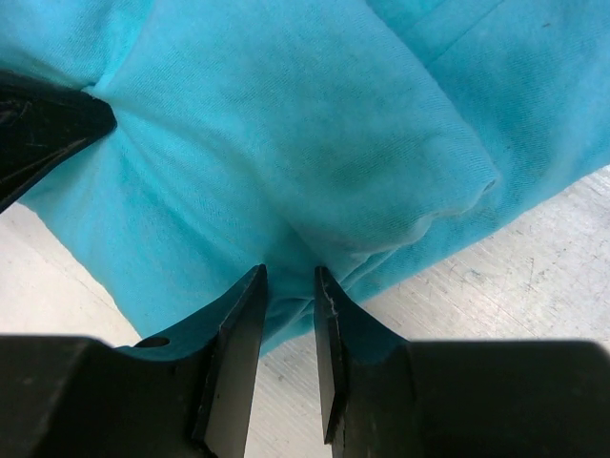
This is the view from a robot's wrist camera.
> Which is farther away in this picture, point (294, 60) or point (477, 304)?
point (477, 304)
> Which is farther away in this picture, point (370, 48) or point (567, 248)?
point (567, 248)
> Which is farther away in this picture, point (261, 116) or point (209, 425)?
point (261, 116)
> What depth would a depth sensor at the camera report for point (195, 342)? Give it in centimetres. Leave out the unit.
7.6
